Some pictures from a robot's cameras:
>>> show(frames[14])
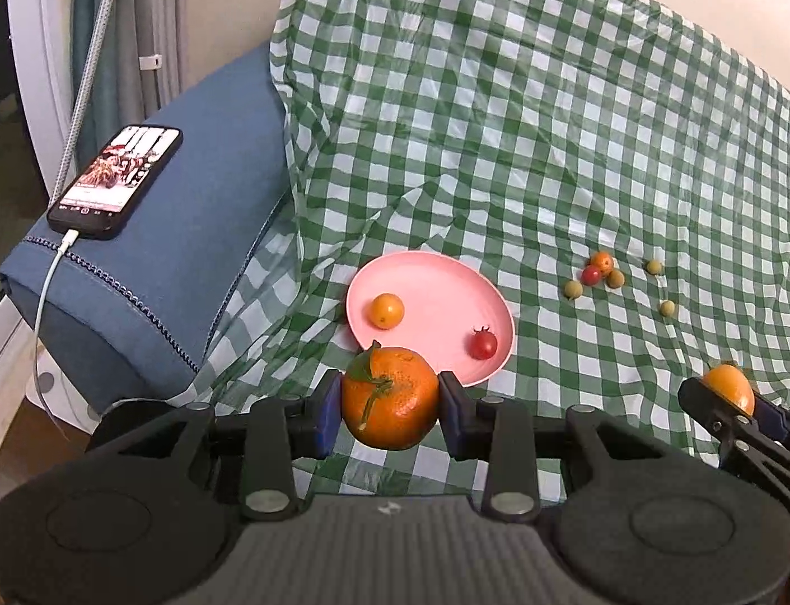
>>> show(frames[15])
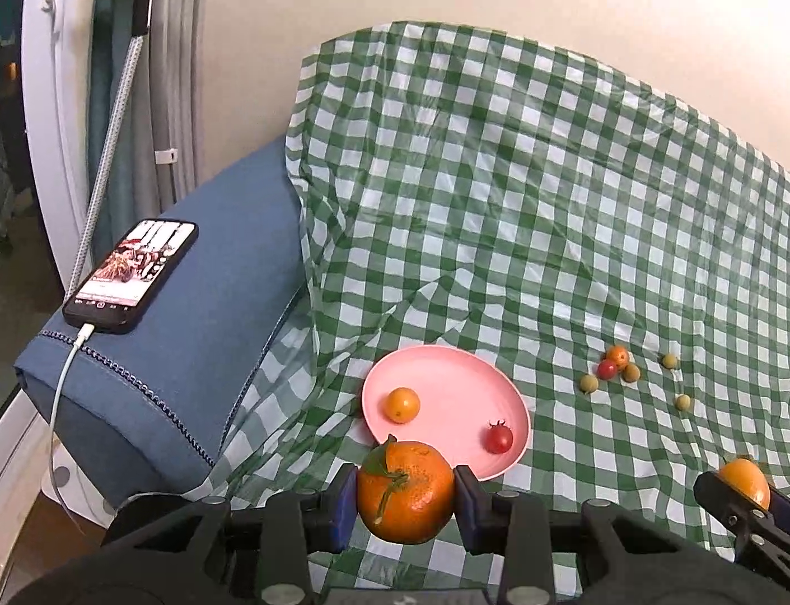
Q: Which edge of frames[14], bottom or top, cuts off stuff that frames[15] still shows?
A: top
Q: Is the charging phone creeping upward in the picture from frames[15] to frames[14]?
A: yes
